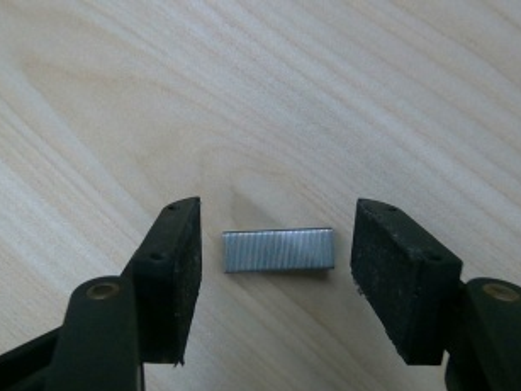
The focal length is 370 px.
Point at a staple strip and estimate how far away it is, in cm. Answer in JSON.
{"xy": [277, 250], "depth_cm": 11.5}
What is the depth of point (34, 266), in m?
0.127
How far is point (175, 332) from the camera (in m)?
0.072
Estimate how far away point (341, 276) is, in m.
0.122
